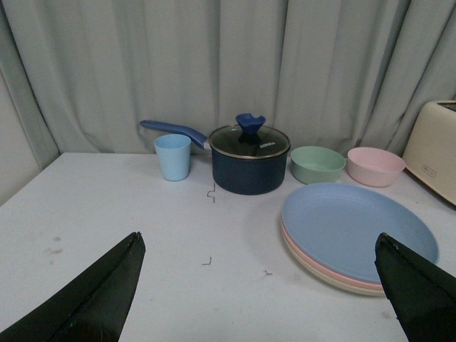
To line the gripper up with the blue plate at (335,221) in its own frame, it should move 0.178 m to the right and 0.246 m down.
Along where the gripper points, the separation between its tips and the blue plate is 0.309 m.
